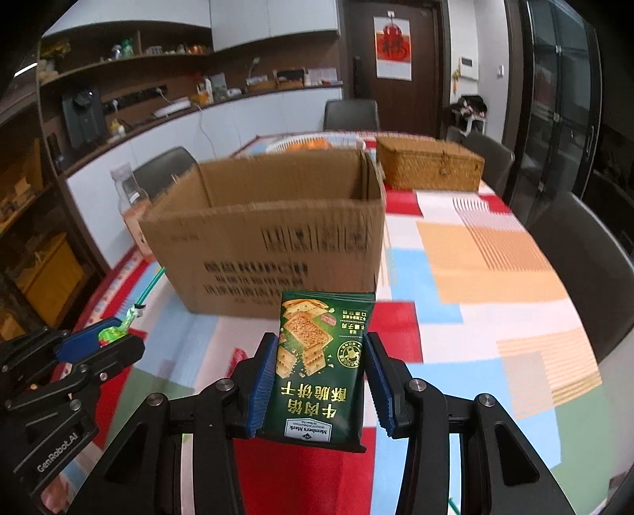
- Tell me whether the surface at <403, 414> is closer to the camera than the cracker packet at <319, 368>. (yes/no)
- yes
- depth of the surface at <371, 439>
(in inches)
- I'd say 6.9in.
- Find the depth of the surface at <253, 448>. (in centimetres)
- 17.4cm, roughly.
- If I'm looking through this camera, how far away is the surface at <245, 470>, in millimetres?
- I'd say 158mm.
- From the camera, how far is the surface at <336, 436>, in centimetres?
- Approximately 9.0cm.
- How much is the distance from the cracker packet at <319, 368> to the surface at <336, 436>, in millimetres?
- I get 33mm.
